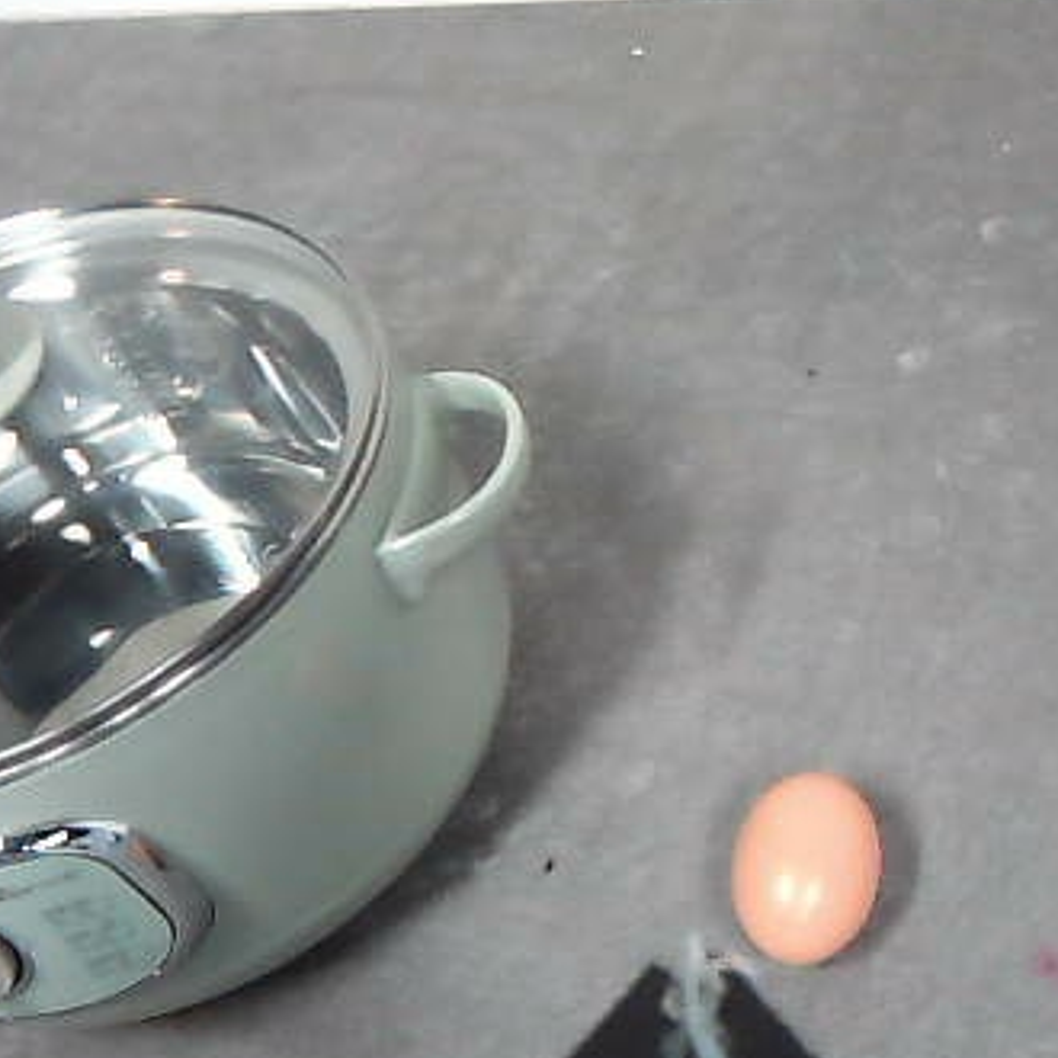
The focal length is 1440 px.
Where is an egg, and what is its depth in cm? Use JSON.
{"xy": [806, 864], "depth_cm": 40.6}
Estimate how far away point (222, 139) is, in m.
0.765
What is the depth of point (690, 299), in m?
0.618
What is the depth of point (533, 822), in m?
0.474
